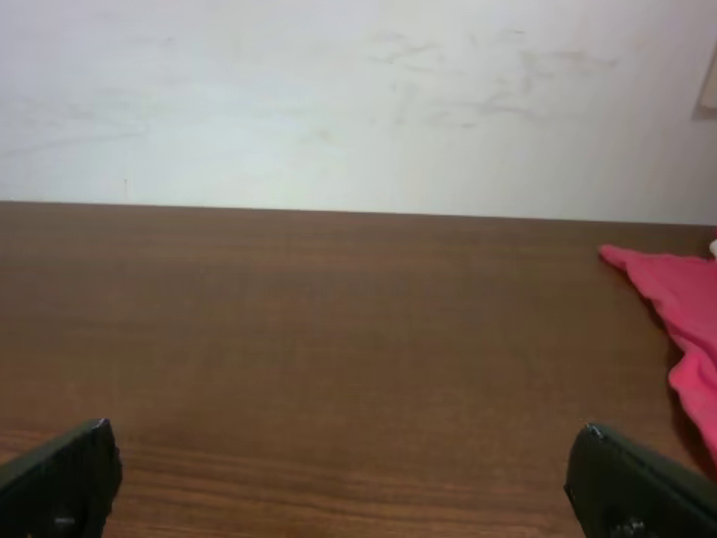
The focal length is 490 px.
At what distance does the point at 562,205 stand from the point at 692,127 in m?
0.159

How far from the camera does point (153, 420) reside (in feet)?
1.052

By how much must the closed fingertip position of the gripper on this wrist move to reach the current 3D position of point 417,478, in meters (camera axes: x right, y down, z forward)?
(0.038, 0.089, 0.192)

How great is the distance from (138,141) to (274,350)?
0.376m

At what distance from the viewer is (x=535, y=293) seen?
18.40 inches

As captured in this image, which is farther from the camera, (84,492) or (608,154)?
(608,154)

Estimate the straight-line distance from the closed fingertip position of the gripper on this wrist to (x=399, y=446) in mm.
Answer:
228

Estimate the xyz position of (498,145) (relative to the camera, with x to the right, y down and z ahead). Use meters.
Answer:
(0.166, -0.147, 0.582)

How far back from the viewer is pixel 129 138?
599 mm

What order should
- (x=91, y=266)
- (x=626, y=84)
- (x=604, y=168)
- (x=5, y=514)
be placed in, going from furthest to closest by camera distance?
(x=604, y=168) > (x=626, y=84) > (x=91, y=266) > (x=5, y=514)

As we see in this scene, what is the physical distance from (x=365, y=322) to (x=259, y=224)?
23.7 centimetres

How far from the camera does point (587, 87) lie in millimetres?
544

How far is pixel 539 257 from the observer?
1.745 ft

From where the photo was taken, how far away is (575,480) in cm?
9.5

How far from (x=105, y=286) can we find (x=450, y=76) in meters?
0.430

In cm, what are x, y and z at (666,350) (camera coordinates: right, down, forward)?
(24.9, 6.6, 39.6)

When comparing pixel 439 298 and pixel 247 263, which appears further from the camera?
pixel 247 263

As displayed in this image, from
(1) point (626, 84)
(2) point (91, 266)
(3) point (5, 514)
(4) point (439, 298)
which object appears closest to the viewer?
(3) point (5, 514)

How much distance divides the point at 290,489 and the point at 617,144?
1.734ft

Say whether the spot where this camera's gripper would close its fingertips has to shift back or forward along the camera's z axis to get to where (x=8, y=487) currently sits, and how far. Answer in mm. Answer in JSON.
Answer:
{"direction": "back", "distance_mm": 31}

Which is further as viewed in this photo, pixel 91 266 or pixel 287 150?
pixel 287 150

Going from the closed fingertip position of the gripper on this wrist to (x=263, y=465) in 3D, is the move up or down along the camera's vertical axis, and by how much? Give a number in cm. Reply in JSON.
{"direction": "down", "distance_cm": 8.5}

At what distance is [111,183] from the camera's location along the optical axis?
0.630 m

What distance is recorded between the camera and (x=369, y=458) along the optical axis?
0.298m

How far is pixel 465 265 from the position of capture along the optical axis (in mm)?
516

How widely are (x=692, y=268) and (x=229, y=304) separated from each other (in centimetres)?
46.5

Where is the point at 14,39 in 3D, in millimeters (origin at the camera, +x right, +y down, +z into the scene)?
(-403, -268, 548)
